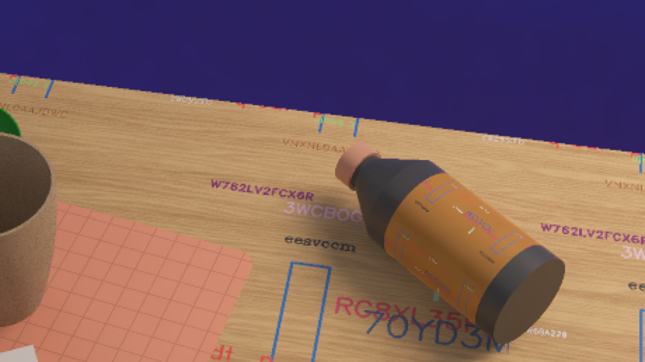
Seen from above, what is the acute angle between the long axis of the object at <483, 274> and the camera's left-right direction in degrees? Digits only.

47

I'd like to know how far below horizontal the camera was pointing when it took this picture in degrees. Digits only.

47

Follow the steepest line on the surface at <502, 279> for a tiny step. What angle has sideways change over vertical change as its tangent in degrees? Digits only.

55

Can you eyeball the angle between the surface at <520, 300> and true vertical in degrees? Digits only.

0

